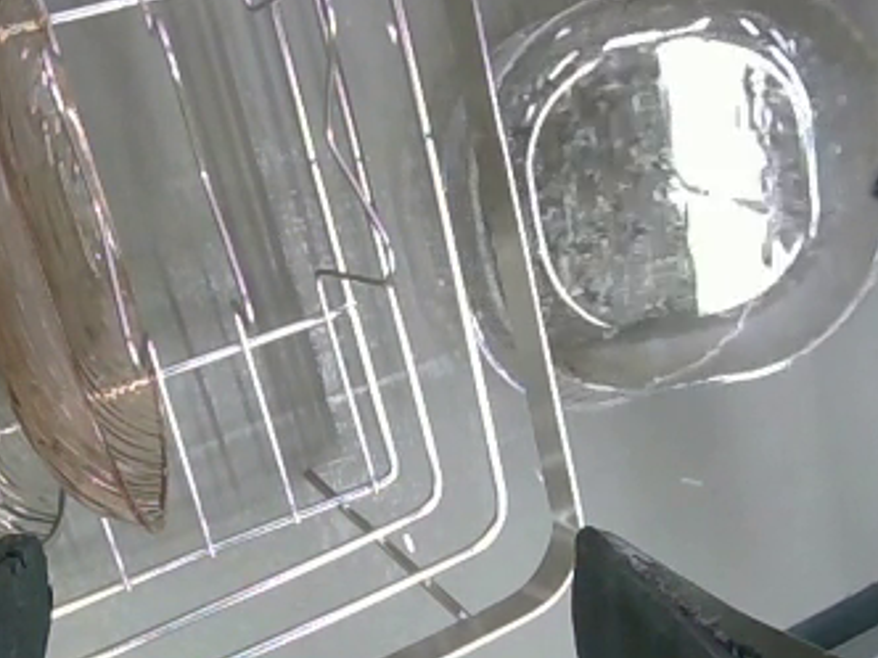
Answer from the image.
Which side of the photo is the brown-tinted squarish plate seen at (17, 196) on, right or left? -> Left.
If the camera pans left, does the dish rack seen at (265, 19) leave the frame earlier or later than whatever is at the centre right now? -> Later.
